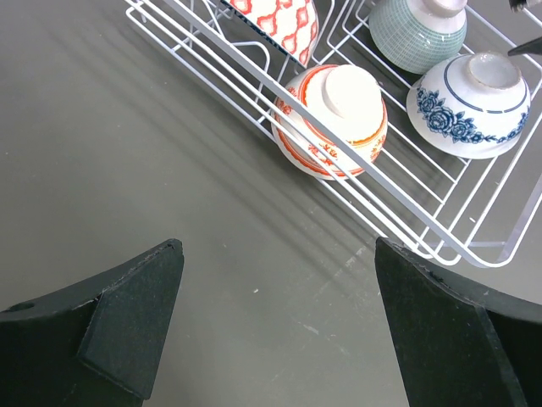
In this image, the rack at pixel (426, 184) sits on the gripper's right.
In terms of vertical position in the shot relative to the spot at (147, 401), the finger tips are further up.
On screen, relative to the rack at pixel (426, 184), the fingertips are lower.
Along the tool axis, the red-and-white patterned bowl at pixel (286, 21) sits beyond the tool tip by 19 cm.
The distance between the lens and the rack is 36 cm.
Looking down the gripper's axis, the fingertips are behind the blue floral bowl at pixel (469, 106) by 18 cm.
